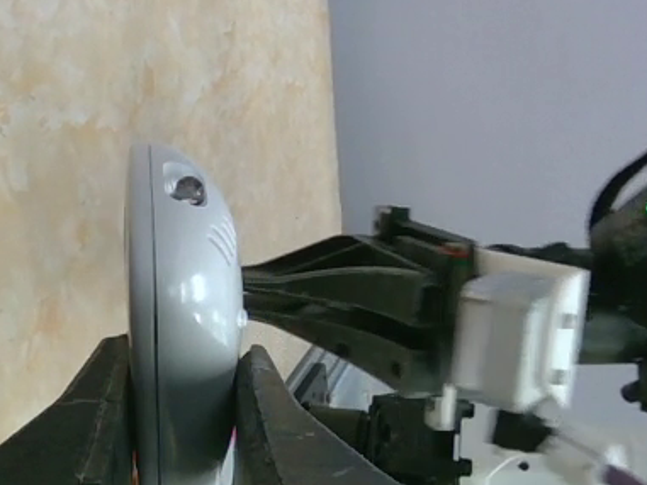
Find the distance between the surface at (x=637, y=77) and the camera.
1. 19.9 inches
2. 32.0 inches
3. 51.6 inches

2

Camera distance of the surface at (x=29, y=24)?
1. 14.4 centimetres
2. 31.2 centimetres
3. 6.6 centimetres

2

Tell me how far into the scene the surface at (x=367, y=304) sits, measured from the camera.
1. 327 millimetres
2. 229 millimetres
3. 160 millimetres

1

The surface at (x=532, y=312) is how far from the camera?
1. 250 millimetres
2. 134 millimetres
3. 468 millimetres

1

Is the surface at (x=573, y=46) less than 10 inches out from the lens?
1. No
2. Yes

1

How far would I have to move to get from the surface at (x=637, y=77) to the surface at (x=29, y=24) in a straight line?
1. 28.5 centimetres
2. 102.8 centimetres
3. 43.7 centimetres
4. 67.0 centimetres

4

